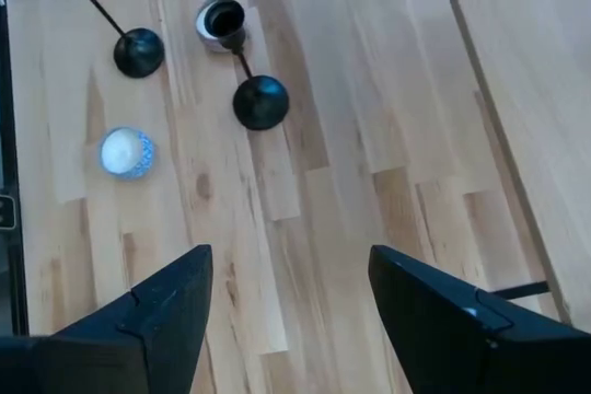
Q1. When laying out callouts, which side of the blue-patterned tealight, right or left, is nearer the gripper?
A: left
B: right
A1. B: right

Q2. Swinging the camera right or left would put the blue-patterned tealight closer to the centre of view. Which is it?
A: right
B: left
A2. B: left

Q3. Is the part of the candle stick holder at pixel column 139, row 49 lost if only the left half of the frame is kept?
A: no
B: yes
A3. A: no

